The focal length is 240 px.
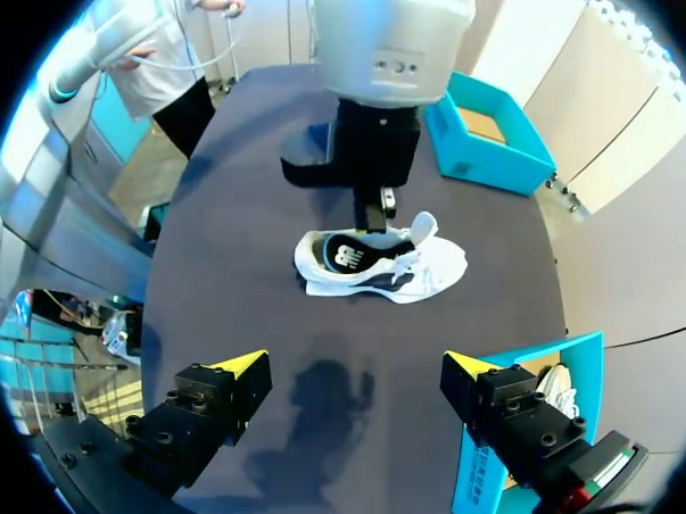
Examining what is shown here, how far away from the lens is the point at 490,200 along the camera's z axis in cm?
50.1

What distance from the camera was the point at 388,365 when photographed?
36.3 centimetres

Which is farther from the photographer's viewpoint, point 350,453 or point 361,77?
point 350,453

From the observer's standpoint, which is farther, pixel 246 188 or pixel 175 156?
pixel 175 156

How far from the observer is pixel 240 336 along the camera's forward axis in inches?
14.50

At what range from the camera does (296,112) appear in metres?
0.579

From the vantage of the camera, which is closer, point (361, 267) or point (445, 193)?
point (361, 267)

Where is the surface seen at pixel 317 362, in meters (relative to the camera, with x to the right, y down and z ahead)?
(-0.042, 0.170, 0.361)

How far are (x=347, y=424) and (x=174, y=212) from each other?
0.563m

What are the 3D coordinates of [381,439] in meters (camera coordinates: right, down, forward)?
(0.061, 0.306, 0.313)

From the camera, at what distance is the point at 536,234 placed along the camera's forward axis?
47.7 centimetres

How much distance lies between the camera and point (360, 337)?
379 millimetres

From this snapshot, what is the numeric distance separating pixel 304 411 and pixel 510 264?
1.674 feet

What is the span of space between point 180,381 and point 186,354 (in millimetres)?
388

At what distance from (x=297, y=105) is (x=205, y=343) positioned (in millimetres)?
649

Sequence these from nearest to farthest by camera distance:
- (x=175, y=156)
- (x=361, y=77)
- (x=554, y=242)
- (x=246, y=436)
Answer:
1. (x=361, y=77)
2. (x=246, y=436)
3. (x=554, y=242)
4. (x=175, y=156)

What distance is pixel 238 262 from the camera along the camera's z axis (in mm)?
415

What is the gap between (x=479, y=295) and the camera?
413 mm

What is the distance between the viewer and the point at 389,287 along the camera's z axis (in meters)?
0.361

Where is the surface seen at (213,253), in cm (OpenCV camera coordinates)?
(-25.3, -1.0, 41.9)

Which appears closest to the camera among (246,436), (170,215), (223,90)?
(246,436)

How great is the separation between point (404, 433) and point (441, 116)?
687 millimetres

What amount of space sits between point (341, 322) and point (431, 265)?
6.81 inches
